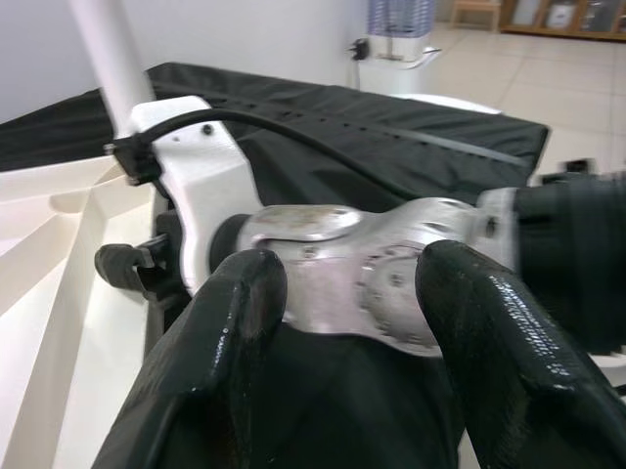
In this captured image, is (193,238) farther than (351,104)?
No

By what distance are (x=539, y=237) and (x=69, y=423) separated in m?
0.22

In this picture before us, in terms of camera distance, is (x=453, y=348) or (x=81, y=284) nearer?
(x=453, y=348)

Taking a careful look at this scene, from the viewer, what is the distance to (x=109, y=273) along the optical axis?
24.7 centimetres

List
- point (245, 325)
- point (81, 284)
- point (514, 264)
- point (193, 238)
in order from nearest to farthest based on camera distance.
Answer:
point (245, 325), point (514, 264), point (193, 238), point (81, 284)

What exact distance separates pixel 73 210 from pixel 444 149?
354mm

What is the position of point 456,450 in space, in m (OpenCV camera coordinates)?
(0.073, 0.114, 0.205)

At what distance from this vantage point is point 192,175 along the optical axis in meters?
0.18

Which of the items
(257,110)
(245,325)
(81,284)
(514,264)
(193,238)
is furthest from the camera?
(257,110)

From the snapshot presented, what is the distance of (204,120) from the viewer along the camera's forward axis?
0.605ft

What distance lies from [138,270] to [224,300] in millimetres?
178

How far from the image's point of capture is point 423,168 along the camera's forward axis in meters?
0.40

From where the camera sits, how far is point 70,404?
205 millimetres

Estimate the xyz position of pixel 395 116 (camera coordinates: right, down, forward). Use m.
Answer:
(0.099, -0.139, 0.494)

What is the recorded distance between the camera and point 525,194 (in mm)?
140

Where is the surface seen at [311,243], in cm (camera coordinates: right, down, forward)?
(-0.1, 0.6, 16.8)

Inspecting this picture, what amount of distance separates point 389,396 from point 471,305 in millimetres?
165

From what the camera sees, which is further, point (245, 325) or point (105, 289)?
point (105, 289)

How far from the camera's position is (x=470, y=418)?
0.07 m

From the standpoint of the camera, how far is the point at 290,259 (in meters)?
0.17

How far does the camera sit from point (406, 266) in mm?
144

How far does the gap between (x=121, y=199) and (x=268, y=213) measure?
20.5cm

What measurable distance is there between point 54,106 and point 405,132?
44.5 centimetres
